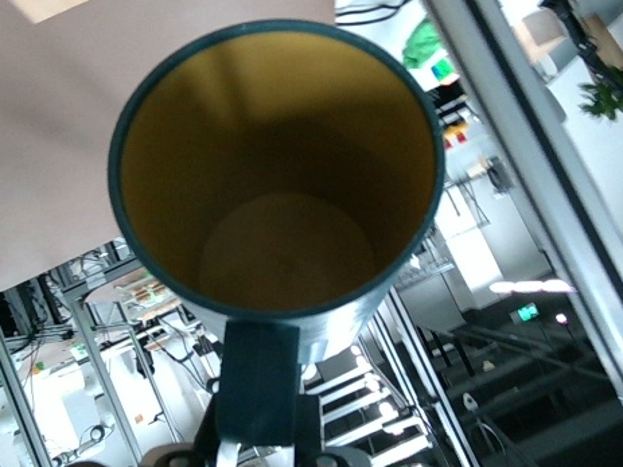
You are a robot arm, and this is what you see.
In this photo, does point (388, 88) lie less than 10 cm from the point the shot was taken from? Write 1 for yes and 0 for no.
0
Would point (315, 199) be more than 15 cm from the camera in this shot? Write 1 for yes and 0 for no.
1
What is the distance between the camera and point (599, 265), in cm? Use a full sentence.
Measured from the camera, point (599, 265) is 39.0 cm away.
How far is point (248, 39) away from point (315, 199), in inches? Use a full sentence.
Measured in 3D, the distance from point (248, 39) to point (315, 199) is 3.0 in.
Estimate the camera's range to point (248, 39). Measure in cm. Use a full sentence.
Along the camera's viewing axis, point (248, 39) is 13.4 cm out.
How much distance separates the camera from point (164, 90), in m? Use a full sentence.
Point (164, 90) lies at roughly 0.134 m from the camera.
